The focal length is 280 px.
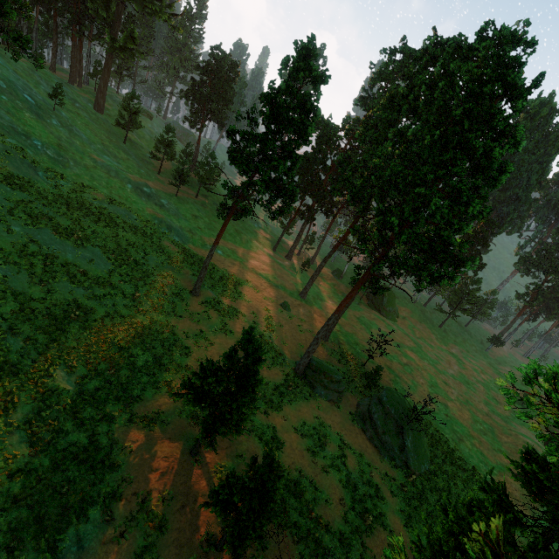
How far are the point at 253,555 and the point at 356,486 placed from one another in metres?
10.1

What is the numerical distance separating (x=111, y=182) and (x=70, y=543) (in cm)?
3636

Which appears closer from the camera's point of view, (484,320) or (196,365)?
(196,365)

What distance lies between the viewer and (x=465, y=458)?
29.6 meters

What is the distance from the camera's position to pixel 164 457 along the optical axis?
15727mm

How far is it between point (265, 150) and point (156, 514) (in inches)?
945

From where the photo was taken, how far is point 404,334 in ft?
177

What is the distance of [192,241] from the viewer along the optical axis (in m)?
40.5

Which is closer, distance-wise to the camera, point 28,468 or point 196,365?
point 28,468

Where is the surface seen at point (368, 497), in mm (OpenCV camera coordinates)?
(6418, 15776, 20234)

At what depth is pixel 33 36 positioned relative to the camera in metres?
58.8

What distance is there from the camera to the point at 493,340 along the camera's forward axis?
215 ft

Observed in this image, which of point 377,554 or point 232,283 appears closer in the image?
point 377,554

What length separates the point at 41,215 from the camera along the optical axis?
23453mm

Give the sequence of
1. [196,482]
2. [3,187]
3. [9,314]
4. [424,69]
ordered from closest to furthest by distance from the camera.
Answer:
1. [196,482]
2. [9,314]
3. [3,187]
4. [424,69]

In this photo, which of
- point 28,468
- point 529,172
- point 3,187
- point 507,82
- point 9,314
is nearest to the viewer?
point 28,468

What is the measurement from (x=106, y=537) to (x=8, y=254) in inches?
720

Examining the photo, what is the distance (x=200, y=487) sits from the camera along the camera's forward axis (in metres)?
15.0

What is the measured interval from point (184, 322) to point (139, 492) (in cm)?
1443

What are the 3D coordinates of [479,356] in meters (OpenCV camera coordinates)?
(44.72, 17.32, 62.62)

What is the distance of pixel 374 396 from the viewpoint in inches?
1133

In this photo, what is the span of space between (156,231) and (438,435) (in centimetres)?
4081

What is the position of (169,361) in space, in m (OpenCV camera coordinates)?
(-8.64, 6.38, 21.84)
